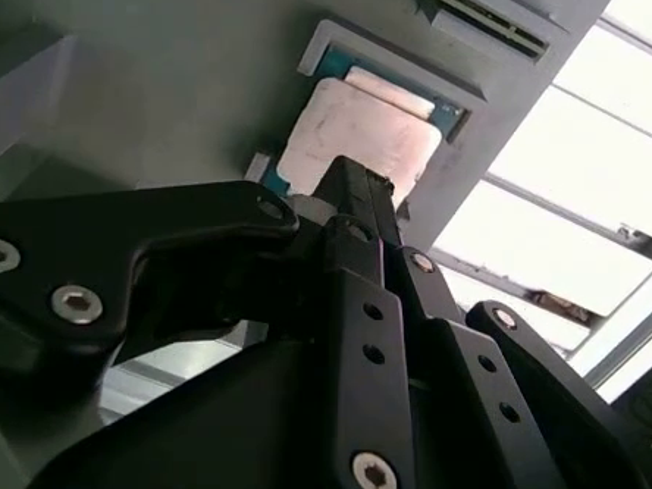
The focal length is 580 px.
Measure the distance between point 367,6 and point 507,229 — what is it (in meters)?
0.100

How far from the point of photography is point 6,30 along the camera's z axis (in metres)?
0.179

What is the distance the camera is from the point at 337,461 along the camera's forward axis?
6.4 cm

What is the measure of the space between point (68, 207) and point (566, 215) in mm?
186

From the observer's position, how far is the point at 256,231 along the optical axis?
107 mm

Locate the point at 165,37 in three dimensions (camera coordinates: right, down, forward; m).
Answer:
(-0.051, -0.065, 0.179)

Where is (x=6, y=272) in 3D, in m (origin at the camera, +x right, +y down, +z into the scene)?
(-0.040, 0.003, 0.071)

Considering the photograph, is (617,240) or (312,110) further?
(617,240)

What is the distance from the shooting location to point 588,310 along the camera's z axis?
249mm

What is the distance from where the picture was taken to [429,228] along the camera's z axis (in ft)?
0.710

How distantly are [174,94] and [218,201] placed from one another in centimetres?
9.7

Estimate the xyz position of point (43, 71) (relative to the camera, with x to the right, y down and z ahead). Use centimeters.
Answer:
(-8.6, -5.3, 17.3)

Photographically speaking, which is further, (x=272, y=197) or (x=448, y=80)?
(x=448, y=80)

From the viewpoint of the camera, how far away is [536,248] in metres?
0.228

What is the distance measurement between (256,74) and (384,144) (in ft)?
0.155

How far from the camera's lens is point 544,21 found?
15.3 centimetres

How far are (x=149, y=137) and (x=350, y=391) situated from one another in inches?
5.89

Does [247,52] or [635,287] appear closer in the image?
[247,52]

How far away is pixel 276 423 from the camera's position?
0.076 meters

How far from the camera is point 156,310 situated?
4.04 inches

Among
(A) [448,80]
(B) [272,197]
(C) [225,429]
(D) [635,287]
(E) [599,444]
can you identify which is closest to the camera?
(C) [225,429]

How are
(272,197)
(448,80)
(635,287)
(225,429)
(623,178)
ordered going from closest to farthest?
(225,429), (272,197), (448,80), (623,178), (635,287)

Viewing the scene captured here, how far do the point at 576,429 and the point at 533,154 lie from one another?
12.6cm
